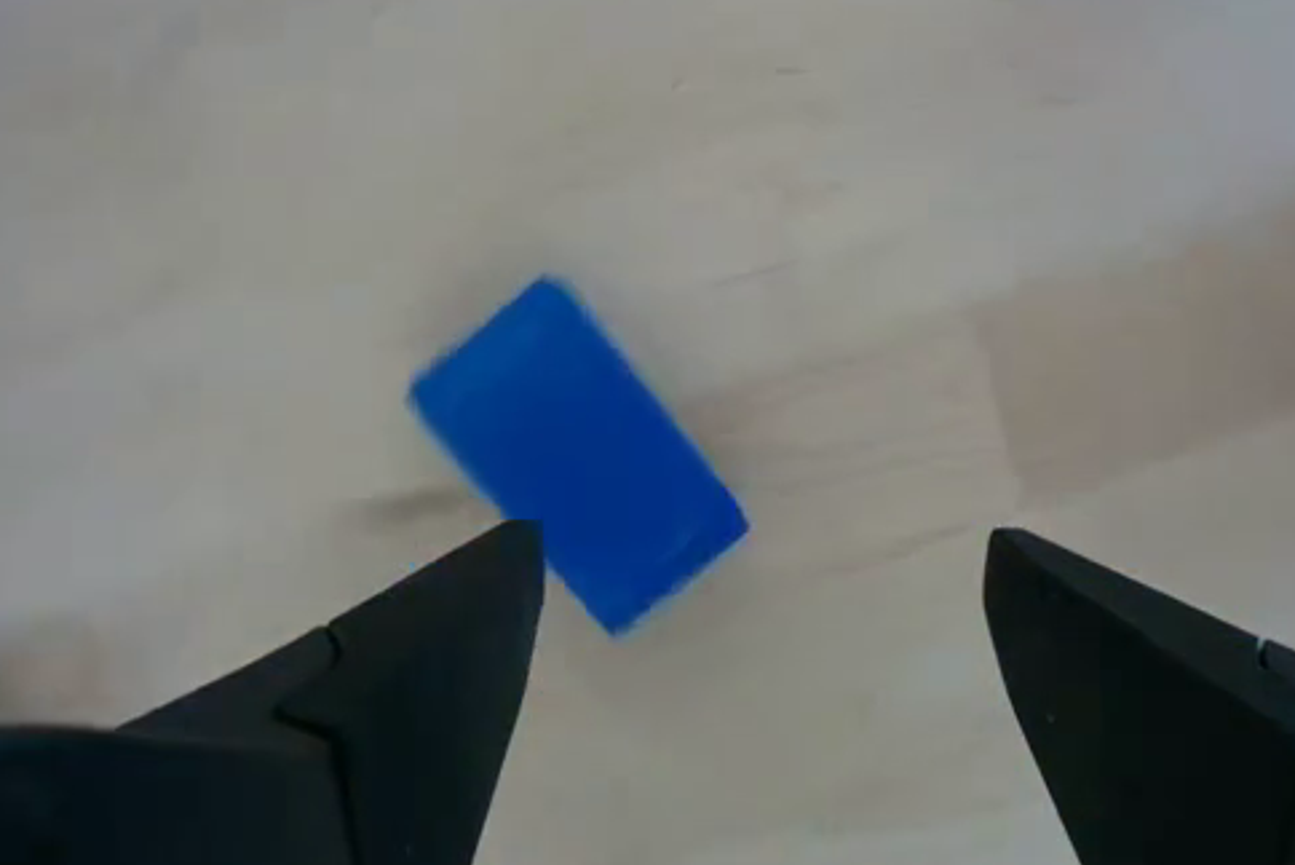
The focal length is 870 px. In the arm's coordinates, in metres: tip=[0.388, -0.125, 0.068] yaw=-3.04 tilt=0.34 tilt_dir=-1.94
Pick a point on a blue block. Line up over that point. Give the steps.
Blue block: pixel (579, 451)
Where the gripper would land: (684, 496)
Error right in the image ≈ -0.020 m
Error up in the image ≈ 0.009 m
Image right, in the arm's axes = (cos(yaw), sin(yaw)) = (cos(-3.04), sin(-3.04)) = (-0.995, -0.101)
Image up, in the arm's axes = (-sin(yaw), cos(yaw)) = (0.101, -0.995)
Move = error right × image right + error up × image up = -0.020 × (-0.995, -0.101) + 0.009 × (0.101, -0.995) = (0.021, -0.007) m
Target = tip + move = (0.388, -0.125) + (0.021, -0.007) = (0.409, -0.132) m
Distance to move = √(0.021² + (-0.007)²) = 0.022 m
Already lined up (within 0.02 m)? 0.022 ≥ 0.02, so no
